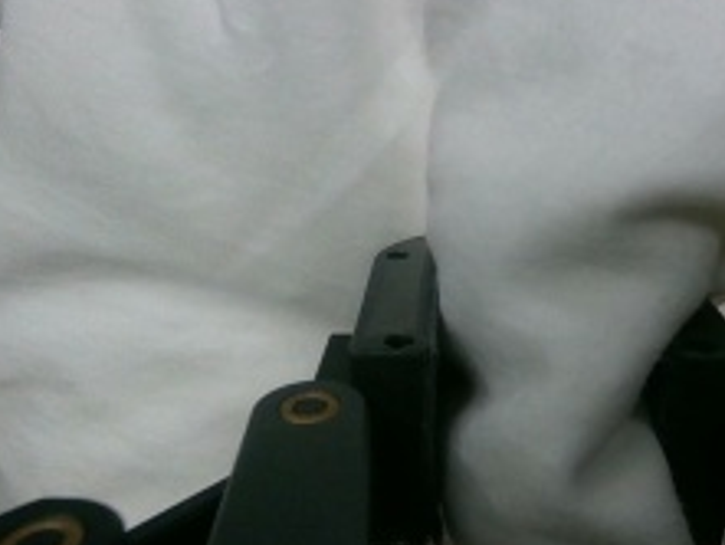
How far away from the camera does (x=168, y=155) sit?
0.113m

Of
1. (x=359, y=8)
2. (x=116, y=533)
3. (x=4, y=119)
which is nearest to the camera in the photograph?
(x=116, y=533)

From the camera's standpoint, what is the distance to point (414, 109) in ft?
0.327

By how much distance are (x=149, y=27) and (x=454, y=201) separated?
6.2 cm

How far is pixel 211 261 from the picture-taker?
11.3 centimetres

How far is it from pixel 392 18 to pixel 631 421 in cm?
6.2

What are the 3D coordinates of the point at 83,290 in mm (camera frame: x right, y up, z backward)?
(-43, -3, -117)

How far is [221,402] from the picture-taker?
109mm

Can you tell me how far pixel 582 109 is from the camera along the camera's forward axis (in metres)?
0.067

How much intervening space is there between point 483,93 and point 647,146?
0.88 inches

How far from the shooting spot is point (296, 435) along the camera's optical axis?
2.73 inches

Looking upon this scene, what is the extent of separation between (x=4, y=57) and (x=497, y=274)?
3.72 inches

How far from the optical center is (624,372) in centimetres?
7.1

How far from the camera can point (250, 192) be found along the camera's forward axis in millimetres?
110

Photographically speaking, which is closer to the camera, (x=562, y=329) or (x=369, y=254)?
(x=562, y=329)

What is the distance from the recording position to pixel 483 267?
0.248 feet

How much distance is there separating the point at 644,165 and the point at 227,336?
0.232ft

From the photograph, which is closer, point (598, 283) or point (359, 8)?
point (598, 283)

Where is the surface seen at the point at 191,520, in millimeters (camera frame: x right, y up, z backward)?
(-15, -23, -68)

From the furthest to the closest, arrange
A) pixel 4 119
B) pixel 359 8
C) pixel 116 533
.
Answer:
pixel 4 119 > pixel 359 8 > pixel 116 533

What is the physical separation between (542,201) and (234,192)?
0.056 metres

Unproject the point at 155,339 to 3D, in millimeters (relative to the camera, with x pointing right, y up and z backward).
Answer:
(-31, -10, -112)
